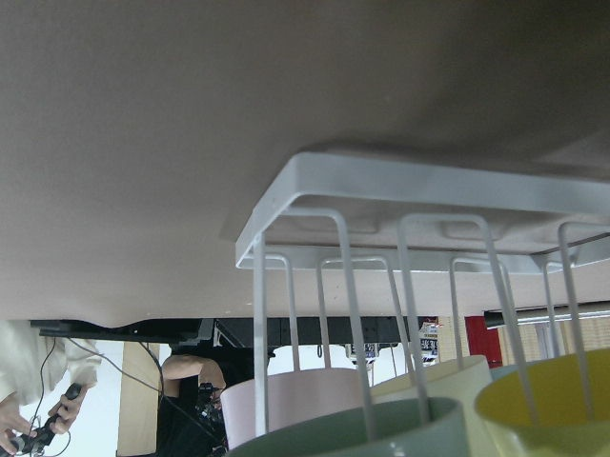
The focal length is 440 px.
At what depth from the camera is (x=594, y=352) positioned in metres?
0.190

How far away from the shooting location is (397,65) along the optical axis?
10.5 centimetres

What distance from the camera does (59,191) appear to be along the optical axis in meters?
0.172

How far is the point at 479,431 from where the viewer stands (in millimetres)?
214

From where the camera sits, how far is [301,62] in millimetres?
103

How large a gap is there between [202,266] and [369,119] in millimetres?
218

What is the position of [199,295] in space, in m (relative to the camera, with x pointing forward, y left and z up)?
(0.457, 0.109, -0.066)

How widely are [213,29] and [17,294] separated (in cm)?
41.0

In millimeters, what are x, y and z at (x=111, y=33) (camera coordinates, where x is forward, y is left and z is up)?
(91, 40, 41)

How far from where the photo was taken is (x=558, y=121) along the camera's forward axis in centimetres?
13.5

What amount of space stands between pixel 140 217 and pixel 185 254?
79 millimetres

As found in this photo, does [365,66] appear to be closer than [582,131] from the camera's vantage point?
Yes

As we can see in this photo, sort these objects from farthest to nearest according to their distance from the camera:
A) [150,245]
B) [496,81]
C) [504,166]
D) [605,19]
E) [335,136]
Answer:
[150,245] > [504,166] > [335,136] > [496,81] > [605,19]

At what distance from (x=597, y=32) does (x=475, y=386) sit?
0.578 feet

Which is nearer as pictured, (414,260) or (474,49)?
(474,49)

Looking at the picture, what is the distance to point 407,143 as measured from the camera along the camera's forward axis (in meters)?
0.145

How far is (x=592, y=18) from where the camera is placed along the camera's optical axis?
92 mm

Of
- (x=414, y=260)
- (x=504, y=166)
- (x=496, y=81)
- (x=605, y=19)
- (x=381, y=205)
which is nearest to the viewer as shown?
(x=605, y=19)

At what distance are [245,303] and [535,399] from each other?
1.267ft

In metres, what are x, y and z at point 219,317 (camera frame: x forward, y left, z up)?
(0.709, 0.137, -0.138)

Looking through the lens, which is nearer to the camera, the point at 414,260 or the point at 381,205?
the point at 381,205

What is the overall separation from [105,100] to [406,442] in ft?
0.417

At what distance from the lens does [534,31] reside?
96 millimetres
